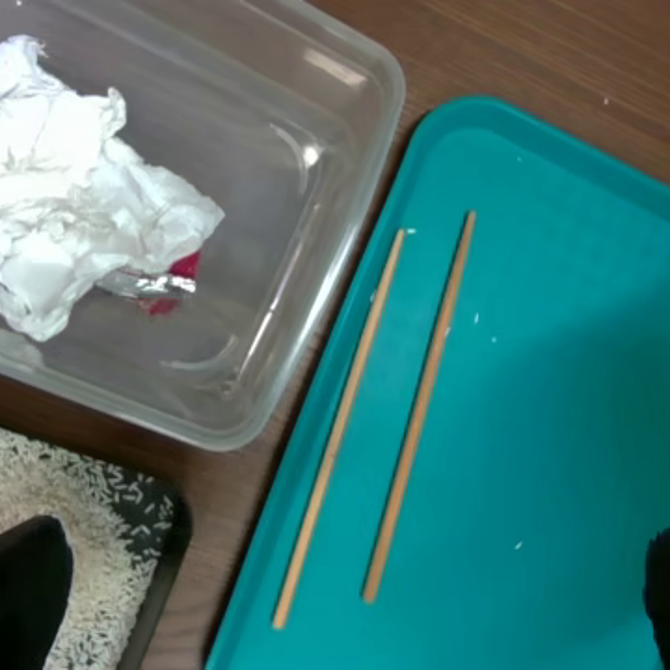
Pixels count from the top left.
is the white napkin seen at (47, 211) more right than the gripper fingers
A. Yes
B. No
B

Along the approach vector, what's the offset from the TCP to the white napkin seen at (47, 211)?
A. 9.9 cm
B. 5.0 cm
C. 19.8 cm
C

